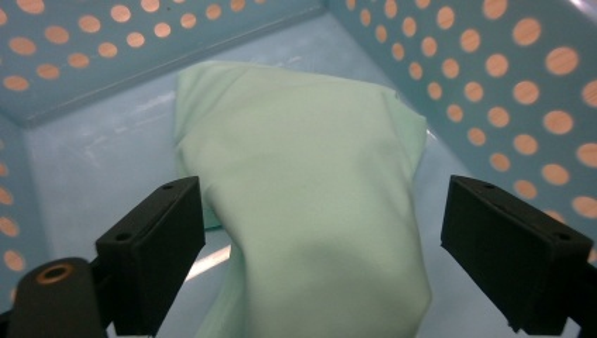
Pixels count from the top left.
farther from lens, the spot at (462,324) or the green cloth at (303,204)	spot at (462,324)
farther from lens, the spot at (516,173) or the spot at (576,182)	spot at (516,173)
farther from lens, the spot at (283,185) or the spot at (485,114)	spot at (485,114)
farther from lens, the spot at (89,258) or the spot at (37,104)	spot at (37,104)
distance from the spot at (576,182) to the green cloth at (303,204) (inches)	4.1
